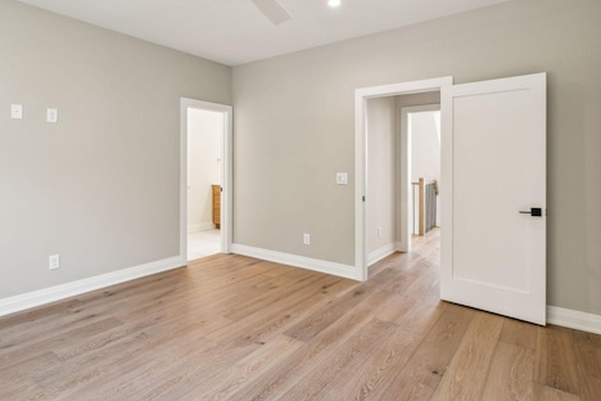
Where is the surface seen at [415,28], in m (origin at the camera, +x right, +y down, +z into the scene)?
(1.12, -1.70, 3.53)

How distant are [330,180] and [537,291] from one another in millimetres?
2180

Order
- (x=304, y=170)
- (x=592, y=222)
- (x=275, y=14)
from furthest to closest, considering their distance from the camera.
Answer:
(x=304, y=170)
(x=592, y=222)
(x=275, y=14)

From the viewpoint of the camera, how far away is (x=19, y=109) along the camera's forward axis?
9.49 ft

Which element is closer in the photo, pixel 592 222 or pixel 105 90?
pixel 592 222

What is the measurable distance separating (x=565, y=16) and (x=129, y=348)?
413 cm

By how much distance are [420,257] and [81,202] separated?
13.9 feet

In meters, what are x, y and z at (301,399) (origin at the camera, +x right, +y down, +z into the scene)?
(-0.01, 1.08, 2.04)

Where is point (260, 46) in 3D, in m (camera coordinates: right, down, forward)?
(-0.49, -1.83, 4.14)

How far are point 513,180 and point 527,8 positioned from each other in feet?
4.70

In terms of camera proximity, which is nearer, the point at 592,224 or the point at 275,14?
the point at 275,14

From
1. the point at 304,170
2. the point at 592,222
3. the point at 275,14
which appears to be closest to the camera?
the point at 275,14

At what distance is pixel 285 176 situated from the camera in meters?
4.62

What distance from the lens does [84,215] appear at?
3.44 meters

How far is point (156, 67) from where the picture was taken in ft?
12.9

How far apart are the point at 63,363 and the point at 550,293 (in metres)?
3.65

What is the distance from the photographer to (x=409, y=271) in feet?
14.6

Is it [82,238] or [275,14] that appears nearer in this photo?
[275,14]

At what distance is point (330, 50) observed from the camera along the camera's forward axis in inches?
161

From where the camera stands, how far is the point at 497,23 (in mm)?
3145

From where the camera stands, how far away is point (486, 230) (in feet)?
10.6

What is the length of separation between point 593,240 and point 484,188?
82 cm

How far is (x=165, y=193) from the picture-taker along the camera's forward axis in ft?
13.7
